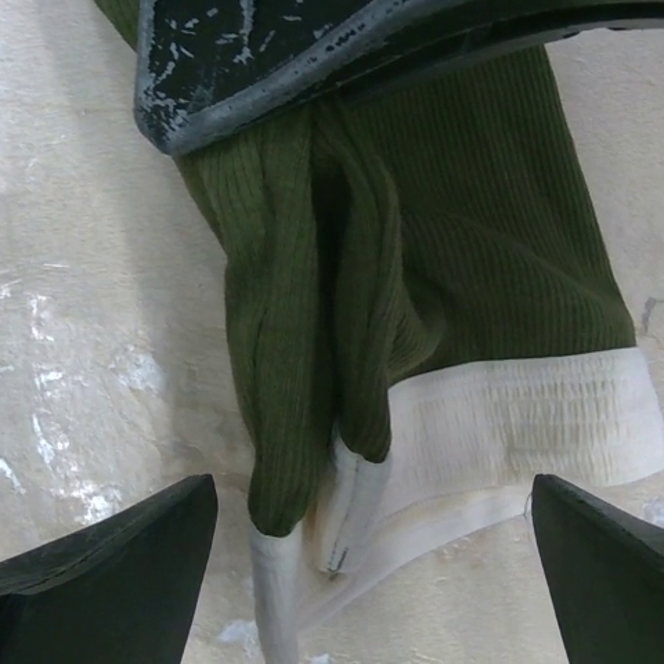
Left/right offset of the green cloth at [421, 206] with respect to the end effector in cm? Number only. Use signs: + is left. -1.4
how far forward must the claw go to be level with the green cloth
[cm] Number only. 6.2
